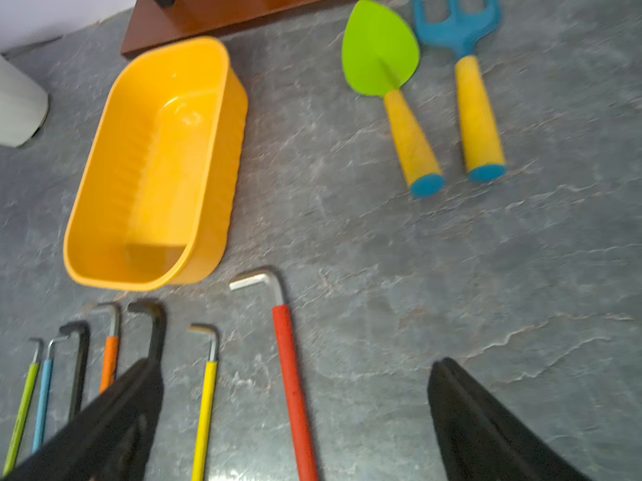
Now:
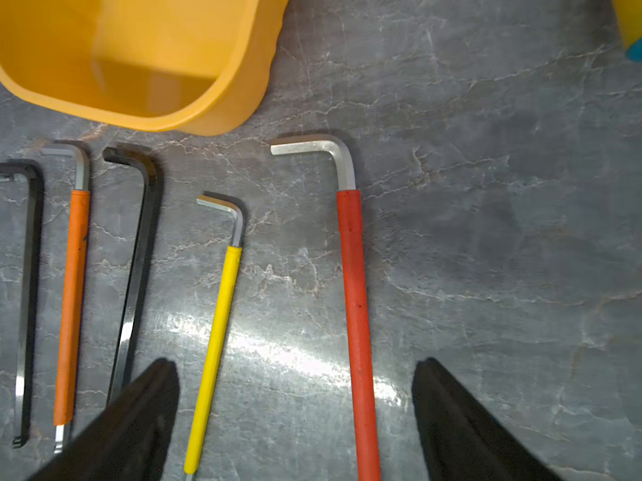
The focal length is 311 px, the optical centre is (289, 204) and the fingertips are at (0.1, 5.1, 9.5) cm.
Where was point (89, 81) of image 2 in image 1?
[121, 262]
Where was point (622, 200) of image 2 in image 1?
[454, 282]
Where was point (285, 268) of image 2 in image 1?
[247, 373]
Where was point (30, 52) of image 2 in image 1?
[87, 250]
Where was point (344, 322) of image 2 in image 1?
[287, 408]
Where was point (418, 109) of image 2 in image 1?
[318, 243]
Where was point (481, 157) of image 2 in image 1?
[360, 268]
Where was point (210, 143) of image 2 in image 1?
[195, 288]
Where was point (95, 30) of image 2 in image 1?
[127, 228]
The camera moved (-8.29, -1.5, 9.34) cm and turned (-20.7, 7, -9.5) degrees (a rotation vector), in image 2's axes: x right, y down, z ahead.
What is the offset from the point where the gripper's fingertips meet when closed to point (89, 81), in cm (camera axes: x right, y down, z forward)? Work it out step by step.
Same point in image 1: (121, 262)
Lens distortion: small, but non-square pixels can throw off triangulation
Depth by eye ~ 22.1 cm
Right of the camera ~ -14.2 cm
Down from the camera ~ -8.2 cm
From the fingertips = (right, down, depth) - fingertips = (-14.2, -8.2, 22.1) - (0.1, 5.1, 9.5) = (-14.3, -13.3, 12.6) cm
Would closing now pinch that exact spot? no
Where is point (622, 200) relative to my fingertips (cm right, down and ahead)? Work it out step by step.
Same point in image 1: (454, 282)
Lens distortion: small
Corrected for the turn = (454, 282) rotated by (20.7, -7, 9.5) degrees = (398, 188)
Parallax in x = 398 - 622 = -224 px
Pixels from centre = 398 - 289 = 109 px
Depth = (focal length * move right - pixels from centre * move ahead) / parallax = (311 * (-8.29) - 109 * 9.34) / (-224) = (-2578.19 - 1018.06) / (-224) = -3596.25 / (-224) = 16.1 cm
Right of the camera ~ 17.4 cm
Down from the camera ~ -0.2 cm
From the fingertips = (right, down, depth) - fingertips = (17.4, -0.2, 16.1) - (0.1, 5.1, 9.5) = (17.3, -5.3, 6.6) cm
Would closing now pinch that exact spot? no
